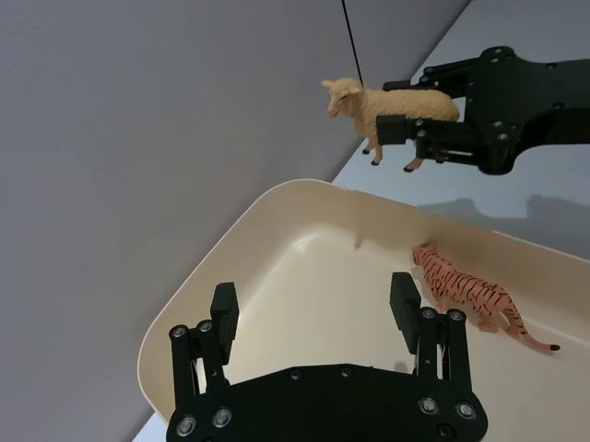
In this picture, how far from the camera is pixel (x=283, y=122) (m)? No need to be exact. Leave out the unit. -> 0.38
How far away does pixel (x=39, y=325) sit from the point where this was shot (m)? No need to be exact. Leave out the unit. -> 0.24
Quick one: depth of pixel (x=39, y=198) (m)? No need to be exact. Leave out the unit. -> 0.22
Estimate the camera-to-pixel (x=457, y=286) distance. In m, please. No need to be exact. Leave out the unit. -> 0.30
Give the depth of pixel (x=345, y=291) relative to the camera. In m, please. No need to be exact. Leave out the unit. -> 0.37
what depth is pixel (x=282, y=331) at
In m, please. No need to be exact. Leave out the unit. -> 0.35
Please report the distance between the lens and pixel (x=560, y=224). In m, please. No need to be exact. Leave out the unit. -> 0.36
